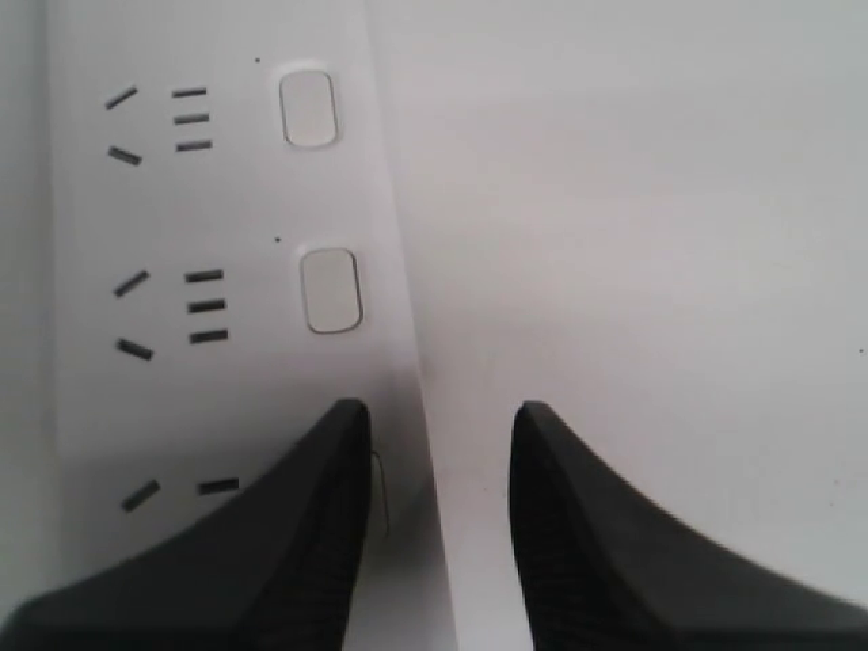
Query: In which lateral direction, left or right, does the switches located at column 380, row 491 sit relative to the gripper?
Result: left
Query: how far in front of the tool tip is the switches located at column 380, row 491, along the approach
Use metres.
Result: 0.011
